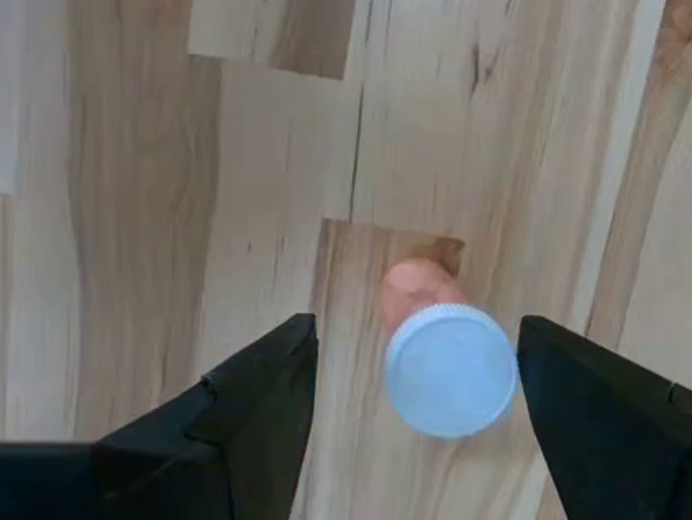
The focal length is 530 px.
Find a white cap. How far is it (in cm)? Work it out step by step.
Position in the image: (451, 369)
Opposite edges: (451, 304), (451, 437)
Span in the image = 437 - 304 = 133 px
Real span ≈ 3.4 cm
Distance = focal length × real span / span in the image = 530 × 3.4 / 133 = 13.5 cm
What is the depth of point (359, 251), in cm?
17.0
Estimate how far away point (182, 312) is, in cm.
17.2
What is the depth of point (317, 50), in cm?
15.6
